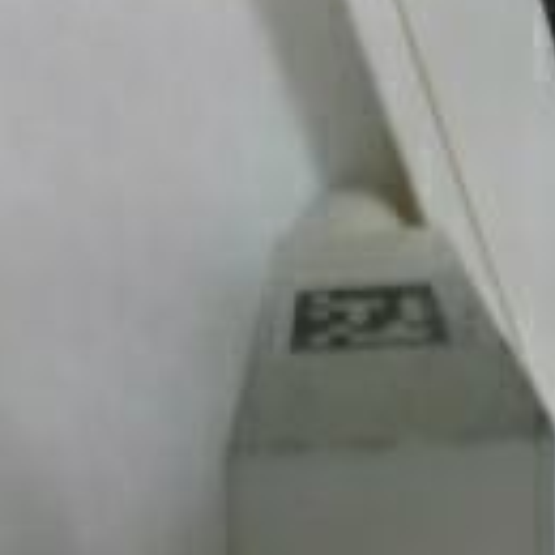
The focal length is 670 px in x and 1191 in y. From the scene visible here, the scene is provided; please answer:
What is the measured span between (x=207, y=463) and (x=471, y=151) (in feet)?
0.234

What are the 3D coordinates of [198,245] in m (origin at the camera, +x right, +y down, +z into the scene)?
(-0.017, -0.004, 0.149)

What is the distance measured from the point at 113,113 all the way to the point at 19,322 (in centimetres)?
3.3

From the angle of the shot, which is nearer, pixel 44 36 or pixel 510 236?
pixel 510 236

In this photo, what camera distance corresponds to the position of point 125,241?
0.150m

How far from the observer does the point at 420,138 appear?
11.9cm

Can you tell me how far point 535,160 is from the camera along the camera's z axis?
11.9cm

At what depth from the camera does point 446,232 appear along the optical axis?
0.395 feet

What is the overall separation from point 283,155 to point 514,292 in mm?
51

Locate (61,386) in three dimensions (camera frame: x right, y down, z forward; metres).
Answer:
(-0.047, 0.014, 0.154)

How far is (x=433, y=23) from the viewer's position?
0.117m

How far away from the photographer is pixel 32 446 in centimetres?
15.5

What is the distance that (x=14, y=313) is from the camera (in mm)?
152

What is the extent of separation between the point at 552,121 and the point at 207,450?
83 millimetres

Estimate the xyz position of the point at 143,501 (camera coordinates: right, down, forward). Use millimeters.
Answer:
(-31, 29, 155)

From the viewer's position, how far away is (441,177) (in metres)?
0.120

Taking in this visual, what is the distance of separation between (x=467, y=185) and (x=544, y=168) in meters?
0.014

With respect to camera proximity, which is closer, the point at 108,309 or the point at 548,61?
the point at 548,61

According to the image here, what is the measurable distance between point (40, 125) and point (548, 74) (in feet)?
0.334

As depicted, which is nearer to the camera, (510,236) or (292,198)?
(510,236)

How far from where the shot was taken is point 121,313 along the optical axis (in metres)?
0.151
